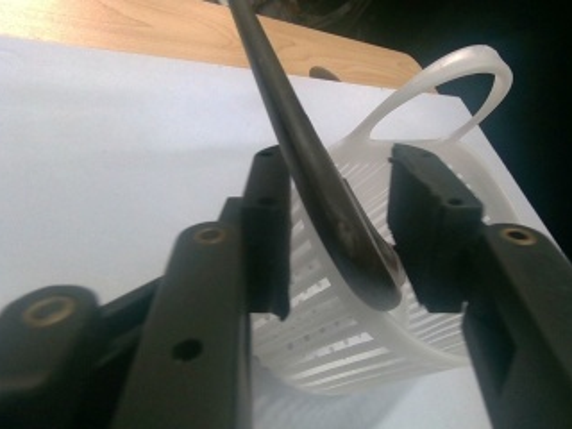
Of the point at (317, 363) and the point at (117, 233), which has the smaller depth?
The point at (317, 363)
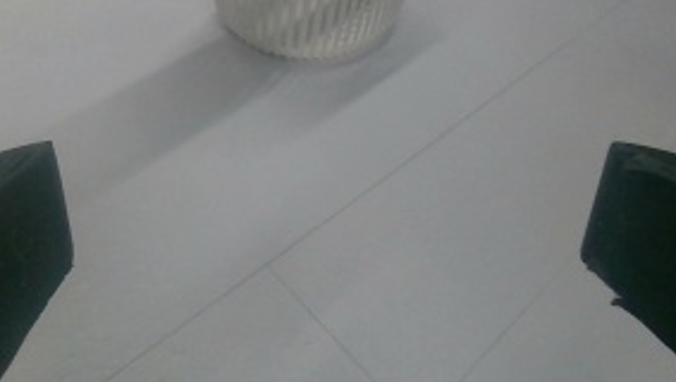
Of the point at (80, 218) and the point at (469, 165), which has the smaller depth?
The point at (80, 218)
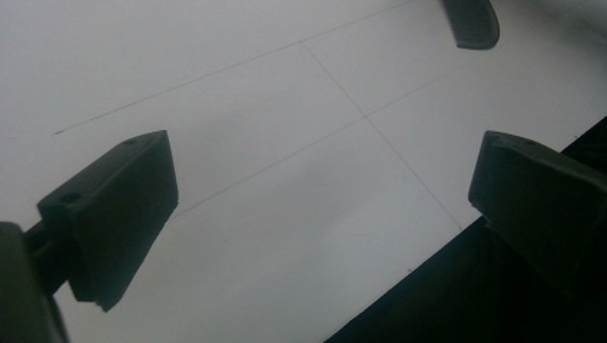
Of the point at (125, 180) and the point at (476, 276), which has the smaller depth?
The point at (125, 180)
